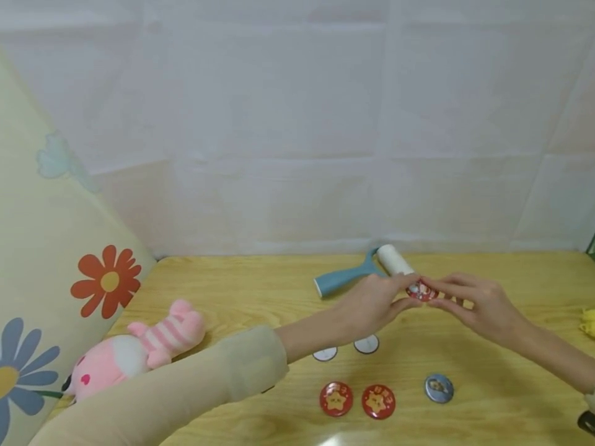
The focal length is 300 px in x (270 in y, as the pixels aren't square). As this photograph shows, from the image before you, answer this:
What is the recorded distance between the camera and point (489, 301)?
34.9 cm

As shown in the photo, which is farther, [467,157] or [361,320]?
[467,157]

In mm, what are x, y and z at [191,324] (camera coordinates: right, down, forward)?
(-169, 182, 525)

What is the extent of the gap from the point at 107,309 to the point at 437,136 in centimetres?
69.5

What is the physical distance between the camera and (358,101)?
1.612 ft

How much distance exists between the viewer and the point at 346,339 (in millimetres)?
345

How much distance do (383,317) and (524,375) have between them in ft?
0.979

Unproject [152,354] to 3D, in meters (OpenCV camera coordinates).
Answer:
(-0.214, 0.217, 0.491)

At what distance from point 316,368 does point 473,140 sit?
20.06 inches

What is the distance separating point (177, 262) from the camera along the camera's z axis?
74.1cm

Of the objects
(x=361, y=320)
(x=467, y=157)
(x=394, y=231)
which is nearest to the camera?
(x=361, y=320)

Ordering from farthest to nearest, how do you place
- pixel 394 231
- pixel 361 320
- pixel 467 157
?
pixel 394 231 > pixel 467 157 > pixel 361 320

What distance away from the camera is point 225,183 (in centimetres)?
62.0

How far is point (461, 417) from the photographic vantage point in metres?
0.403

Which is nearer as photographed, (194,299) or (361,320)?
(361,320)

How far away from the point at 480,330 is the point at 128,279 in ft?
2.110

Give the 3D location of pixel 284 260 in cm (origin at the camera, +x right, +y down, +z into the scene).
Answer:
(-2.8, 9.6, 71.9)

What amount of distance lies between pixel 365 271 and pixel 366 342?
0.154 metres

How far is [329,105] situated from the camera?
0.500 metres

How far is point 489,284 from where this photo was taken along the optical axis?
1.206ft

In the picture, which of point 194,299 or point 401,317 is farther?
point 194,299

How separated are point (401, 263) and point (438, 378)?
0.244 meters

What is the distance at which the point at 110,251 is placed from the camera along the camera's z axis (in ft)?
2.023
